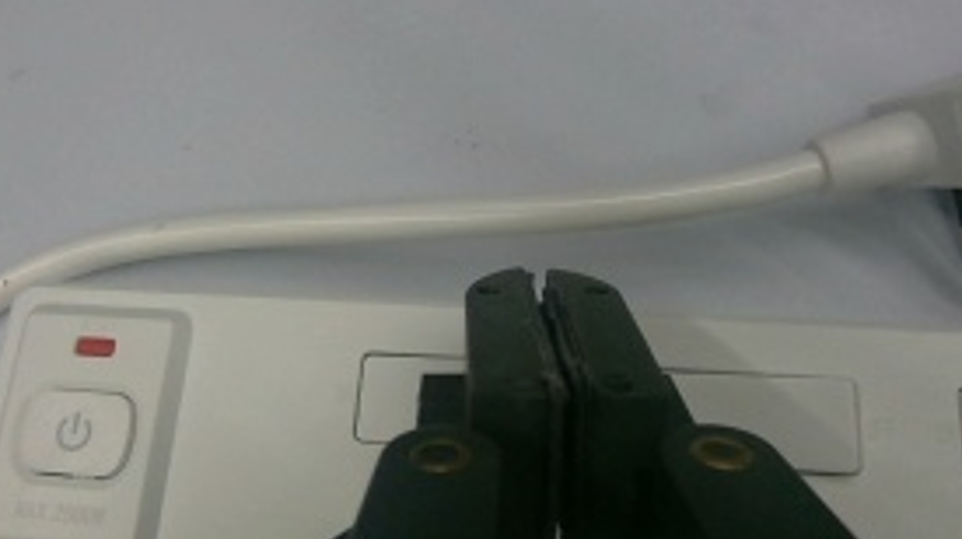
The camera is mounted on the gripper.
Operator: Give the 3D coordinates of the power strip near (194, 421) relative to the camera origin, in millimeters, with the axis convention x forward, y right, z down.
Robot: (119, -43, 20)
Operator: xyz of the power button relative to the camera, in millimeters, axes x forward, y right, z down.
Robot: (119, -61, 20)
